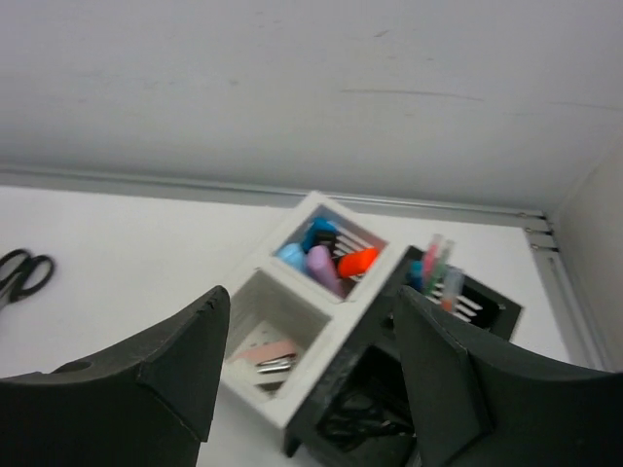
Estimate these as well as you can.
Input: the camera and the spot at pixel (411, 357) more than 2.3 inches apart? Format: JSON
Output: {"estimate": true}
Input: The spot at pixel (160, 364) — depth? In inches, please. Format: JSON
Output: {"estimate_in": 3.2}
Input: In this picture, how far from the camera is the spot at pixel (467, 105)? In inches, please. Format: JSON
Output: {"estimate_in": 18.6}
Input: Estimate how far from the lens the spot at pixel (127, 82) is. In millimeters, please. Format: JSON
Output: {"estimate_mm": 467}
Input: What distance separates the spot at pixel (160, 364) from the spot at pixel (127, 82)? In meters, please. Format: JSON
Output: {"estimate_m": 0.485}
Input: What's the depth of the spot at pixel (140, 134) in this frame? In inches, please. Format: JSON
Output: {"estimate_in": 20.7}
